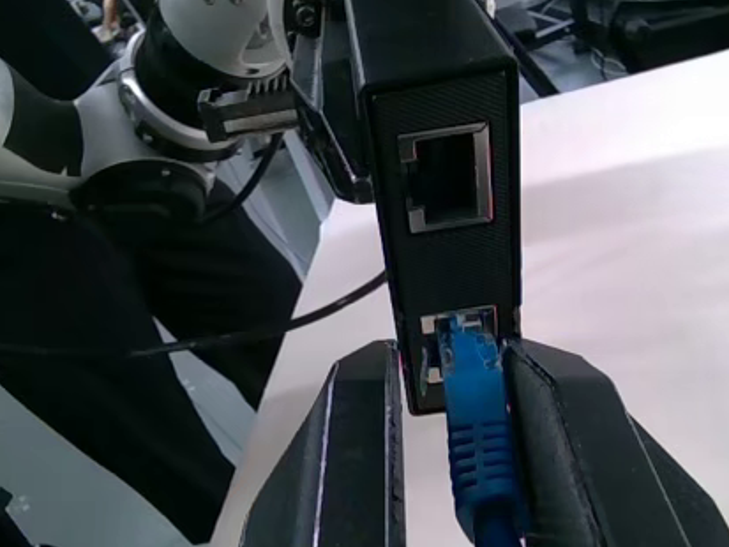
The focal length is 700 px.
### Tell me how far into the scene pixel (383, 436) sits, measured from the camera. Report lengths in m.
0.071m

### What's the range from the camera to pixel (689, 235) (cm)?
38.5cm

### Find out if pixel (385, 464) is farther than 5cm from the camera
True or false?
True

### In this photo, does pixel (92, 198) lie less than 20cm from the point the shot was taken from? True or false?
False

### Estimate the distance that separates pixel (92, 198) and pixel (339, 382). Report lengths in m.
0.301m

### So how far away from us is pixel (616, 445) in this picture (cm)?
6.8cm

